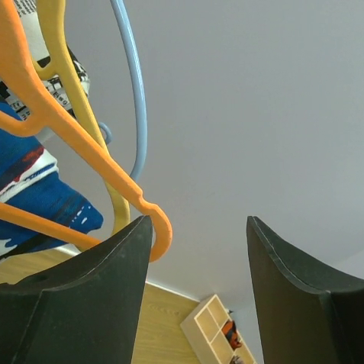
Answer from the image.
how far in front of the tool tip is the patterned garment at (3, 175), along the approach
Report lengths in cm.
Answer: 5.6 cm
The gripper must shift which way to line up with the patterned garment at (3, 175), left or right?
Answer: Left
